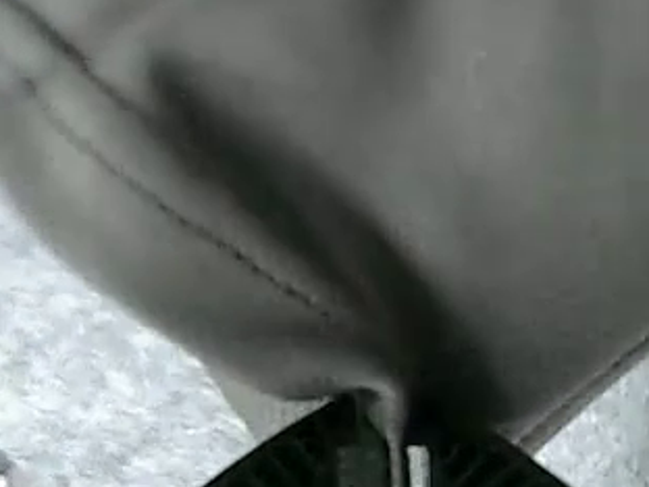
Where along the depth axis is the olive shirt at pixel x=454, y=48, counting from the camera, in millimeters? 151 millimeters
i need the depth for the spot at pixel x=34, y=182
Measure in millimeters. 154 millimeters
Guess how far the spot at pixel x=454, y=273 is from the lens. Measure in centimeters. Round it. 17 centimeters
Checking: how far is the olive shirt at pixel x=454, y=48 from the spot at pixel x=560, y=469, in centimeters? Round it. 10 centimeters
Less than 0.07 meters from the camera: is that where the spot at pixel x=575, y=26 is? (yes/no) no
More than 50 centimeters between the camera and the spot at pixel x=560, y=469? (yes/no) no
